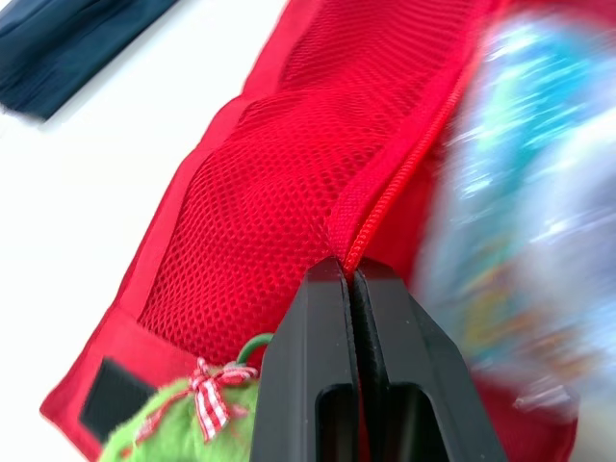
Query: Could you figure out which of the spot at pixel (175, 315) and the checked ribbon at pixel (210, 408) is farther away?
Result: The spot at pixel (175, 315), it's more distant.
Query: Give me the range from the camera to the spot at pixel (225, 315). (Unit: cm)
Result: About 12 centimetres from the camera.
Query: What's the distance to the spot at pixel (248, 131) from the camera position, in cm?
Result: Roughly 17 centimetres.
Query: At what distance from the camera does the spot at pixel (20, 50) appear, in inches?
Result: About 12 inches from the camera.
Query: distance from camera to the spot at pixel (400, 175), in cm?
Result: Roughly 10 centimetres.
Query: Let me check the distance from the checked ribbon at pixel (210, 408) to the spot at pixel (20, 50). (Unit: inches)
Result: Close to 13 inches.
